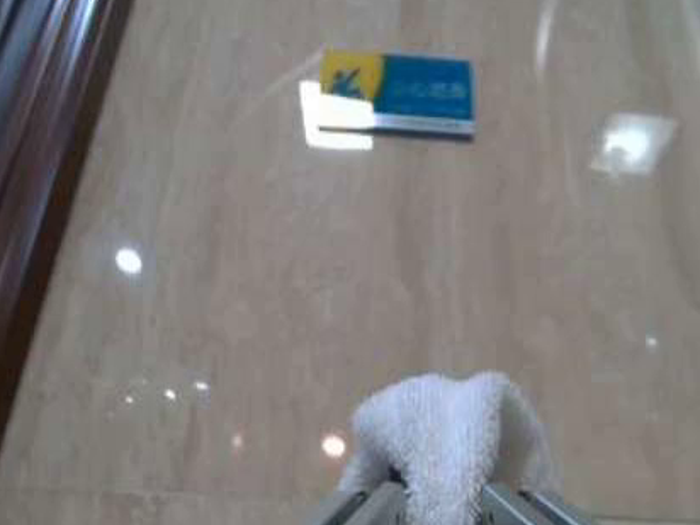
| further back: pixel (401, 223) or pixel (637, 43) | pixel (637, 43) |
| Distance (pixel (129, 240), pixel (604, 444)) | 39 cm |
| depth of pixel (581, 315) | 42 cm |
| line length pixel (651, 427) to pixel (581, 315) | 8 cm |
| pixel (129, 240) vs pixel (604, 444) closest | pixel (604, 444) |
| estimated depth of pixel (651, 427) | 38 cm |
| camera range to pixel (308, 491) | 38 cm |
